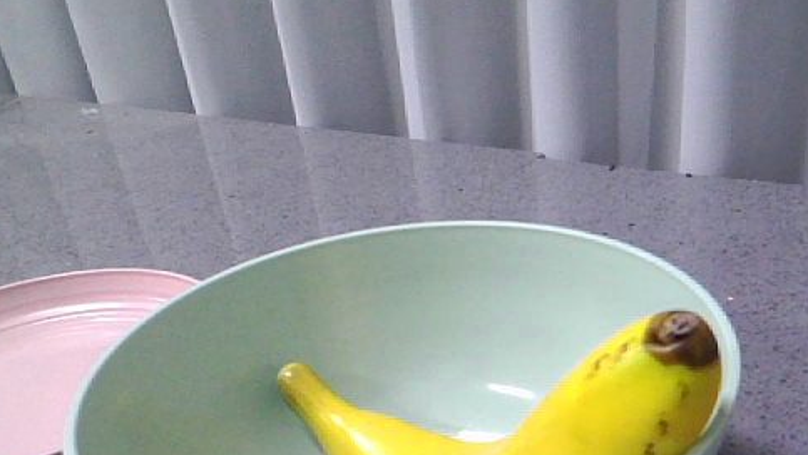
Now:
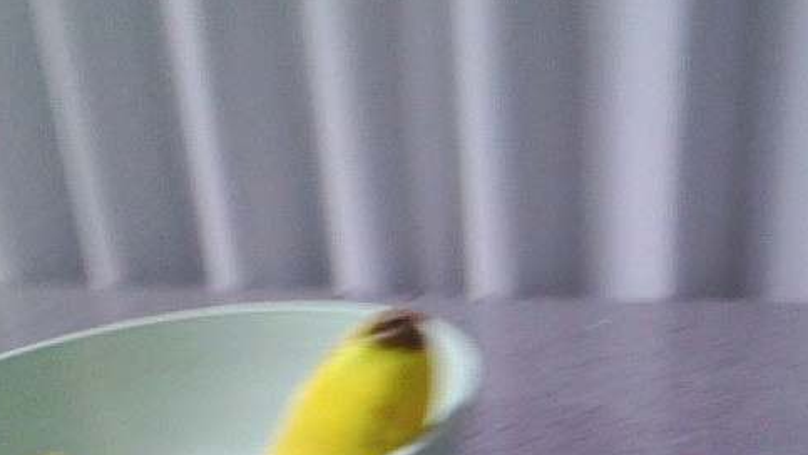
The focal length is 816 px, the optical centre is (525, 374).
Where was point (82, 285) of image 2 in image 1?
[282, 124]
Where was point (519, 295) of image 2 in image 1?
[724, 176]
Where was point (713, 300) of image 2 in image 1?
out of view
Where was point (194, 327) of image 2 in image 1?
[427, 240]
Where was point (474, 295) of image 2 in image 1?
[674, 171]
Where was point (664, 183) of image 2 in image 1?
out of view
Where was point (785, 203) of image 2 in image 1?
out of view
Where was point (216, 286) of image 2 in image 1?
[411, 137]
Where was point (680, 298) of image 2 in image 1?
out of view
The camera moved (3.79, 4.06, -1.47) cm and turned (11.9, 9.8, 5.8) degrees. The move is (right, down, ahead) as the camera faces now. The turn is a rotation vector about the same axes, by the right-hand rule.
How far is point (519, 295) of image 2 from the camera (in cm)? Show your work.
Match in image 1: (724, 176)
Lens distortion: small
Corrected for the turn = (724, 176) rotated by (-11.9, -9.8, -5.8) degrees = (565, 341)
Disparity in x = 565 − 519 = 46 px
Pixels from centre = 565 − 525 = 40 px
Depth = (focal length × move right − pixels from centre × move ahead) ÷ disparity = (816 × 3.79 − 40 × (-1.47)) ÷ 46 = (3092.64 − (-58.8)) ÷ 46 = 3151.44 ÷ 46 = 68.5 cm
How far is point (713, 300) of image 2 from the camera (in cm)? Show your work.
Match in image 1: out of view, so can't triangulate
Depth ≈ 65.4 cm
